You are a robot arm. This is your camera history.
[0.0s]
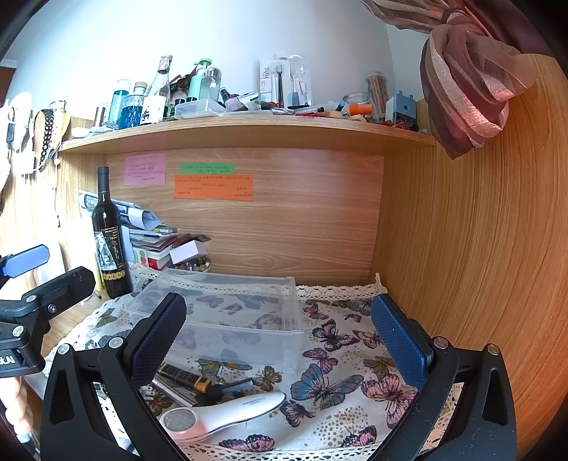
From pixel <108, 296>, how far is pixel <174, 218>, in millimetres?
The actual distance between pixel <108, 296> and pixel <174, 218> is close to 268 mm.
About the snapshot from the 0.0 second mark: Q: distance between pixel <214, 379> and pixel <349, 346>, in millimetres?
Pixel <349, 346> lies at a distance from pixel <214, 379> of about 214 mm.
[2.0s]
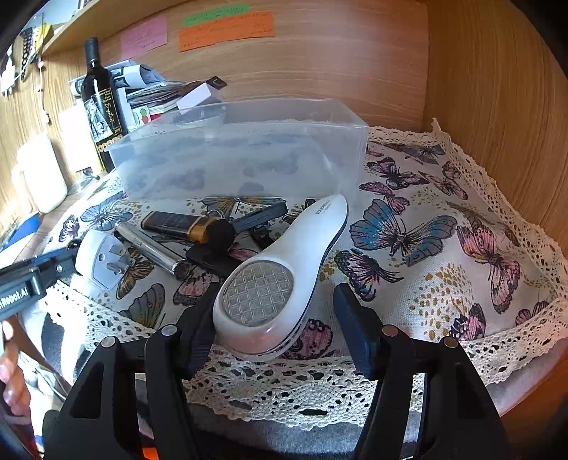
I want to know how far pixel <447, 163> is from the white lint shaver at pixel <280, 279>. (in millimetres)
The real-world distance between pixel <447, 163> and the white lint shaver at pixel <280, 279> is approximately 345 mm.
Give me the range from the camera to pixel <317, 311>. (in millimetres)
Pixel <317, 311> sits 115 mm from the camera.
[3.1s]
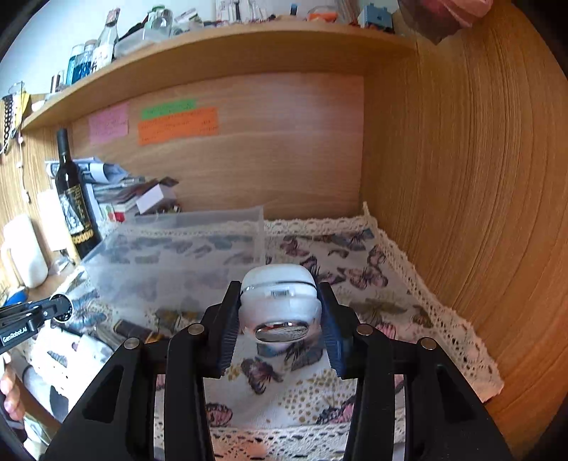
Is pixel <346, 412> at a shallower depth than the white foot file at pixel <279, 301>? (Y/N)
N
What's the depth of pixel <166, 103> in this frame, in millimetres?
The range from the camera to pixel <166, 103> is 378 mm.
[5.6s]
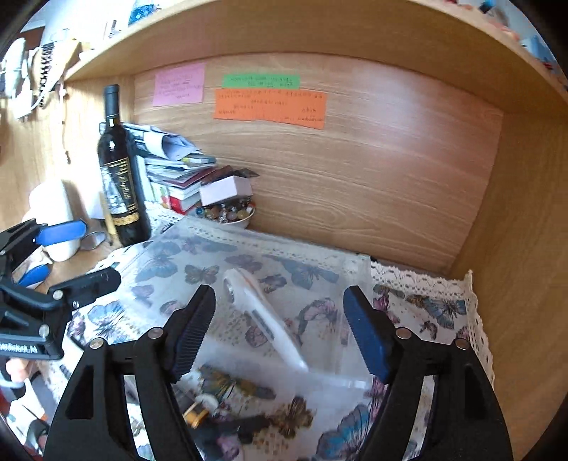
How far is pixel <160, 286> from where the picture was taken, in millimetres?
Pixel <160, 286> lies at roughly 266 mm from the camera.
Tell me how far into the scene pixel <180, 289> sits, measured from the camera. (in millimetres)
Pixel <180, 289> appears at a camera distance of 270 mm.
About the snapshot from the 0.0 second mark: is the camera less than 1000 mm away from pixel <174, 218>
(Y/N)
Y
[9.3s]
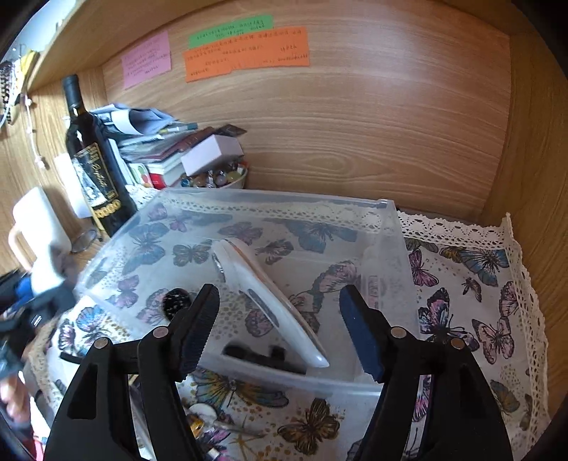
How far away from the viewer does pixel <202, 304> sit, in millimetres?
Seen from the camera, pixel <202, 304> lies at a depth of 90 mm.
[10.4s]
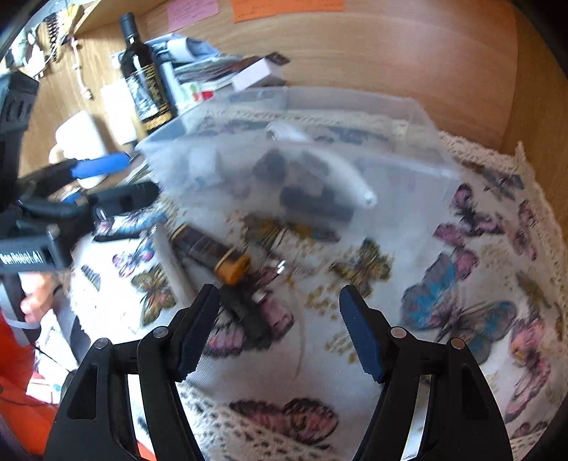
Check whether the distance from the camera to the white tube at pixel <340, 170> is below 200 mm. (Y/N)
Y
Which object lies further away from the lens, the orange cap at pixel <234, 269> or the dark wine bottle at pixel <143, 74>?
Comparing the dark wine bottle at pixel <143, 74> and the orange cap at pixel <234, 269>, the more distant object is the dark wine bottle.
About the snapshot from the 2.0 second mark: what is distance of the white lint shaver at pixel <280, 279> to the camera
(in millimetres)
The camera sees the white lint shaver at pixel <280, 279> at a depth of 97 mm.
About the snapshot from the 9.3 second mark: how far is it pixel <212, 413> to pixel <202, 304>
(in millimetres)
The 3D distance between pixel <212, 413> and pixel <202, 304> comes to 107 mm.
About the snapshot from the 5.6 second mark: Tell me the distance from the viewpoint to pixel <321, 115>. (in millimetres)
From the lens, pixel <321, 115> is about 307 mm away.
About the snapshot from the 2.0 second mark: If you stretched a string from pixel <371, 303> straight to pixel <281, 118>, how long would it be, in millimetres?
The distance of pixel <371, 303> from pixel <281, 118> is about 283 mm.
